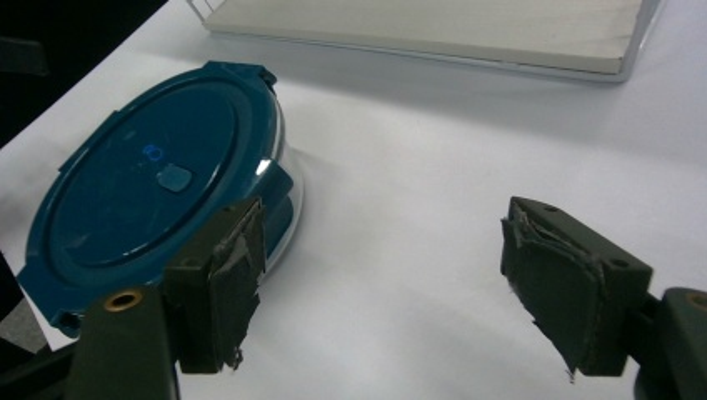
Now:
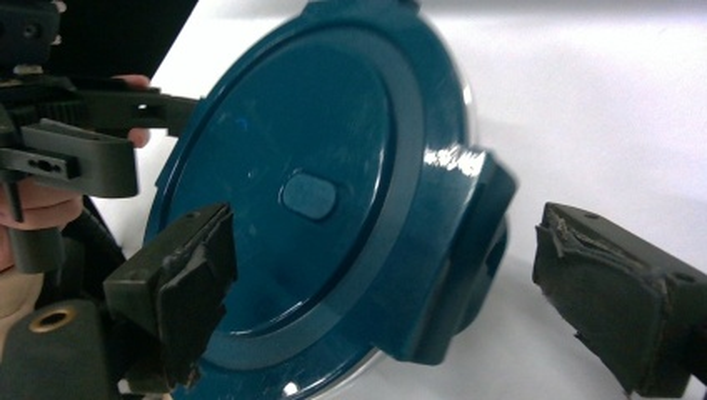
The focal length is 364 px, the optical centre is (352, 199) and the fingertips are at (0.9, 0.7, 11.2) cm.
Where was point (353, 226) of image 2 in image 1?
[196, 195]
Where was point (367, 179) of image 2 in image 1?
[210, 169]
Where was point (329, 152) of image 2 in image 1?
[192, 153]
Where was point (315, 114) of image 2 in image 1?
[187, 130]
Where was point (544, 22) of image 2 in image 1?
[356, 104]
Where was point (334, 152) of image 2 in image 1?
[195, 154]
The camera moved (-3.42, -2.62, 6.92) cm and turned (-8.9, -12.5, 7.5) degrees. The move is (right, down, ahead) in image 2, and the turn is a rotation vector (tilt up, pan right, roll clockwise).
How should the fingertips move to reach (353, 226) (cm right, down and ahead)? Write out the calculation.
In image 1: (196, 195)
Lens distortion: small
Corrected for the turn = (196, 195) rotated by (8.9, 12.5, -7.5) degrees = (279, 154)
Shift in x = 279 − 353 = -74 px
Pixels from centre = 279 − 352 = -73 px
Depth = (focal length × move right − pixels from centre × move ahead) ÷ shift = (364 × (-3.42) − (-73) × 6.92) ÷ (-74) = (-1244.88 − (-505.16)) ÷ (-74) = -739.72 ÷ (-74) = 10.0 cm
Right of the camera = (x − centre x) × depth ÷ focal length = (353 − 352) × 10.0 ÷ 364 = 0.0 cm
Down from the camera = (y − centre y) × depth ÷ focal length = (226 − 199) × 10.0 ÷ 364 = 0.7 cm
From the fingertips = (right, down, depth) − fingertips = (0.0, 0.7, 10.0) − (0.9, 0.7, 11.2) = (-0.9, 0.0, -1.2) cm
Between the fingers? yes
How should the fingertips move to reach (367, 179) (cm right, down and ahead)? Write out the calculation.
In image 1: (210, 169)
Lens distortion: small
Corrected for the turn = (210, 169) rotated by (8.9, 12.5, -7.5) degrees = (287, 128)
Shift in x = 287 − 367 = -80 px
Pixels from centre = 287 − 352 = -65 px
Depth = (focal length × move right − pixels from centre × move ahead) ÷ shift = (364 × (-3.42) − (-65) × 6.92) ÷ (-80) = (-1244.88 − (-449.8)) ÷ (-80) = -795.08 ÷ (-80) = 9.9 cm
Right of the camera = (x − centre x) × depth ÷ focal length = (367 − 352) × 9.9 ÷ 364 = 0.4 cm
Down from the camera = (y − centre y) × depth ÷ focal length = (179 − 199) × 9.9 ÷ 364 = -0.5 cm
From the fingertips = (right, down, depth) − fingertips = (0.4, -0.5, 9.9) − (0.9, 0.7, 11.2) = (-0.5, -1.2, -1.3) cm
Between the fingers? maybe
